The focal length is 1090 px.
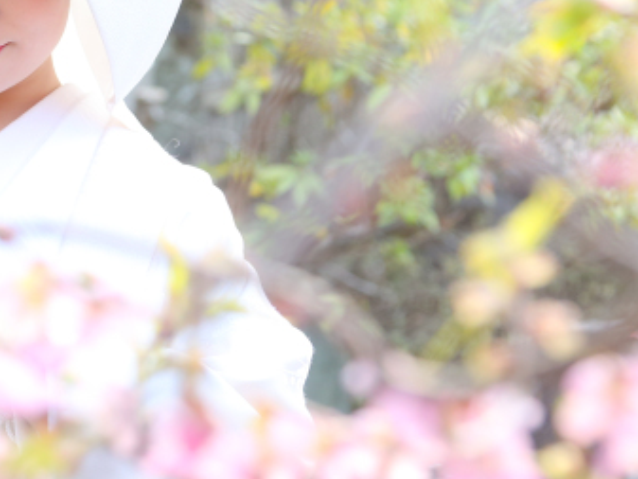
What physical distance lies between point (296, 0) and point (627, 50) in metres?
2.00

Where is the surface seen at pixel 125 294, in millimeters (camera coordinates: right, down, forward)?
(-186, 52, 1062)

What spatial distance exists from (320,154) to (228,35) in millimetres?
604

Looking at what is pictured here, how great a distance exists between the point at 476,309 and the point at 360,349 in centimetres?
140

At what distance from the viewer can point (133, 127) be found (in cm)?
121

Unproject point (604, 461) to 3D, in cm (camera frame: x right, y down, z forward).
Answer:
(51, 39, 198)

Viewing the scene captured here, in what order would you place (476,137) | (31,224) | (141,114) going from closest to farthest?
(476,137)
(31,224)
(141,114)

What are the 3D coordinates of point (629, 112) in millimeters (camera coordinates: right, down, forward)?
(767, -314, 2671)

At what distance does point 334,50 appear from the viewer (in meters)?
0.93

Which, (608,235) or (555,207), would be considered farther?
(555,207)

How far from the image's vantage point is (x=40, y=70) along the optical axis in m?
1.20

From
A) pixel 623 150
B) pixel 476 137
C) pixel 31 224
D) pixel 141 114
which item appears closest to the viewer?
pixel 476 137

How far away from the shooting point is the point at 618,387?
1999 millimetres

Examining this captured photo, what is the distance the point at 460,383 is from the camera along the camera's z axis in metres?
0.60

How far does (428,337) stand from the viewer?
11.0 feet

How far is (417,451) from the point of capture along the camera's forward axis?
1.78m

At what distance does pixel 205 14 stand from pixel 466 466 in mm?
1848

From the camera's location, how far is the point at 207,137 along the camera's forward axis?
3762mm

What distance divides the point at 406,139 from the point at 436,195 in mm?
2400

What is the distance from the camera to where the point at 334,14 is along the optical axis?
237 cm

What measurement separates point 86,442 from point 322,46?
0.36 m

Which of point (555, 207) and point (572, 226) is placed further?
point (555, 207)

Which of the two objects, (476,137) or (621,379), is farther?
(621,379)
